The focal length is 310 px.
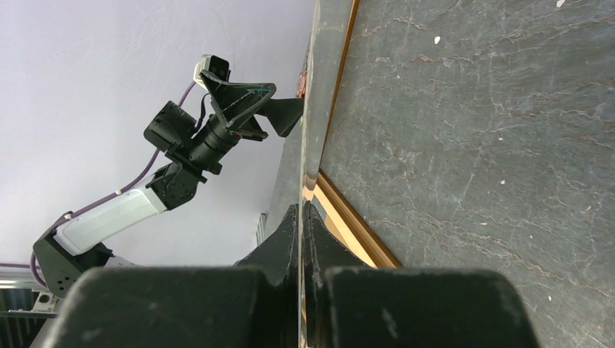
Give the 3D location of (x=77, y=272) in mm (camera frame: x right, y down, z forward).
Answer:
(-381, 162, 519)

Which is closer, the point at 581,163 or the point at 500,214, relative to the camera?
the point at 581,163

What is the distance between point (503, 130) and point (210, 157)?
0.42m

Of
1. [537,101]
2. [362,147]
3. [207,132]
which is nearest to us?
[537,101]

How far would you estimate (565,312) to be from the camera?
0.14 m

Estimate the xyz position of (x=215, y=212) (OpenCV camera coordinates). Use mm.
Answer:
(-263, 110, 915)

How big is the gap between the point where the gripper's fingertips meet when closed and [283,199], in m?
0.56

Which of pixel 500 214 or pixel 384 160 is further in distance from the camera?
pixel 384 160

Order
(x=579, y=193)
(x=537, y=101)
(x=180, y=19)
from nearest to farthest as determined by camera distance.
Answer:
(x=579, y=193)
(x=537, y=101)
(x=180, y=19)

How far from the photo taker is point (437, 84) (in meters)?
0.24

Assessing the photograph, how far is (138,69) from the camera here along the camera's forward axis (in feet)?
2.33

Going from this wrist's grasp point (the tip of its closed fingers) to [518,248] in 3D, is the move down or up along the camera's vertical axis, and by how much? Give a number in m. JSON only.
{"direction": "down", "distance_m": 0.022}

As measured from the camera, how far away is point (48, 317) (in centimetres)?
87.9

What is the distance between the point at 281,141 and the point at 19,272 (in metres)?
0.83

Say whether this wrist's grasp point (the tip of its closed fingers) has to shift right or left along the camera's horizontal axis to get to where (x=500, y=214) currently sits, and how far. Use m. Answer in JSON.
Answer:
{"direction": "right", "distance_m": 0.113}

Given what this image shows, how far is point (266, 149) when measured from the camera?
2.795ft

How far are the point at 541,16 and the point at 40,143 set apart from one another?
0.95 m

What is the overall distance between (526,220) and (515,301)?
162 millimetres

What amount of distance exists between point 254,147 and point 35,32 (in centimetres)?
51.5

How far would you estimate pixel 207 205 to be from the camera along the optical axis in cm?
90.0

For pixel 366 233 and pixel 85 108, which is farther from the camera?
pixel 85 108

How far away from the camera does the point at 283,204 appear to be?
68.6 cm

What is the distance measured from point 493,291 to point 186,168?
0.52 m

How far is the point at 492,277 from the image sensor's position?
0.03 meters

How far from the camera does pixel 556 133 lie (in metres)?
0.15

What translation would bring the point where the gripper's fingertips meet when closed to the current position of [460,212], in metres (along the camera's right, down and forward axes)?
(0.104, 0.008, 0.058)

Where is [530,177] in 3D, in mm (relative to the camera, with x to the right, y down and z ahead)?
(118, 1, 164)
